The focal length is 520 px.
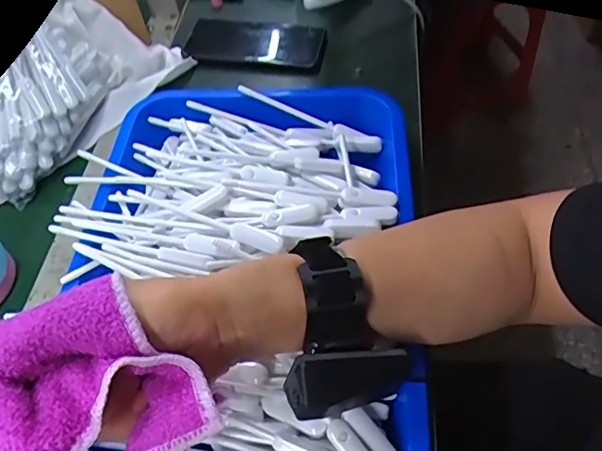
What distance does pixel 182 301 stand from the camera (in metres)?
0.266

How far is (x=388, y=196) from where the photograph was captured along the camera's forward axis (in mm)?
421

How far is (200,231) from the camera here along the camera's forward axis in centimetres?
40.1

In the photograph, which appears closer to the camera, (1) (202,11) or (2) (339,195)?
(2) (339,195)

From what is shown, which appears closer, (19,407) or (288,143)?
(19,407)

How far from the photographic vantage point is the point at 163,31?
2.142 ft

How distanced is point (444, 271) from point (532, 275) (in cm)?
5.7

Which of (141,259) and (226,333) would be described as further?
(141,259)

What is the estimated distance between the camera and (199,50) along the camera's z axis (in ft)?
2.055

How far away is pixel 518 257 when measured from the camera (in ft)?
1.100

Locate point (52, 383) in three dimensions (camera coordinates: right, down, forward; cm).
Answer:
(-11.8, 7.5, 24.9)

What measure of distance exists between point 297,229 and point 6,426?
0.747 feet

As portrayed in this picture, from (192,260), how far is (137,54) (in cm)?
31.5

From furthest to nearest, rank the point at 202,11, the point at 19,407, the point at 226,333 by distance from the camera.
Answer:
the point at 202,11
the point at 226,333
the point at 19,407

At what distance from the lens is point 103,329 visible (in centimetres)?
25.0

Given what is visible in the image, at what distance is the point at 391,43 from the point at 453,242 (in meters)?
0.394

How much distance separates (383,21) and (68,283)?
50.1 centimetres

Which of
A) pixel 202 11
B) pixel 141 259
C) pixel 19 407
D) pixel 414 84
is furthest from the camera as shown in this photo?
pixel 202 11

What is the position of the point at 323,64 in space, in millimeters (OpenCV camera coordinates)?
(27, -192, 624)

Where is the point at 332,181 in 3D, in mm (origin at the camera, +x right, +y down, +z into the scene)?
(27, -38, 456)

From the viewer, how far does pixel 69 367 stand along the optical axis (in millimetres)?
254

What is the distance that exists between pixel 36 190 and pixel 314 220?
11.83 inches

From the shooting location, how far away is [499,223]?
0.349 meters
